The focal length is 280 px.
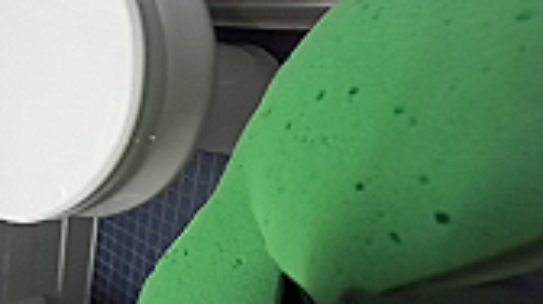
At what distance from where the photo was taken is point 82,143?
9.85 inches

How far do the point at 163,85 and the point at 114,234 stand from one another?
36.49 inches

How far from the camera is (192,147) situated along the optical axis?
0.285 metres

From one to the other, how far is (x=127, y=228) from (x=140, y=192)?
2.491 ft

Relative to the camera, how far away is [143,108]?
0.762ft

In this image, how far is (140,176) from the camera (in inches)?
10.93

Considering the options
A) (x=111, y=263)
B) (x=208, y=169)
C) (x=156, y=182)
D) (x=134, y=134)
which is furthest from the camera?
(x=111, y=263)

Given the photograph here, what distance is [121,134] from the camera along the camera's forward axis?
0.233 metres

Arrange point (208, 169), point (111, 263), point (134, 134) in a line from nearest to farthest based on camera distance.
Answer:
point (134, 134)
point (208, 169)
point (111, 263)

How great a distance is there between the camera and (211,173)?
30.06 inches

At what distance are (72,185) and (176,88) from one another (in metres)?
0.134

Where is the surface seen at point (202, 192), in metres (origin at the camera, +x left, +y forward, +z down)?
(0.171, 0.784, 0.105)

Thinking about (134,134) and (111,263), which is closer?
(134,134)

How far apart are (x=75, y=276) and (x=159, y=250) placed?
0.424 meters

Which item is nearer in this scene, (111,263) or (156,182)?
(156,182)

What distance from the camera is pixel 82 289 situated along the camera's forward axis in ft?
3.481

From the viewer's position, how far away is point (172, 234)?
33.17 inches

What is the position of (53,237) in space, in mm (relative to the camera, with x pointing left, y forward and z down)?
(692, 922, 274)

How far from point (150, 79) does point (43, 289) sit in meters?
1.085

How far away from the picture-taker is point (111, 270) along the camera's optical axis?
3.288ft

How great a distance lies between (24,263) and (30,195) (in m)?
0.824

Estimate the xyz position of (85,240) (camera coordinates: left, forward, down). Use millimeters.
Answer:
(649, 1024, 315)

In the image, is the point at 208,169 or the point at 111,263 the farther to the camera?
the point at 111,263
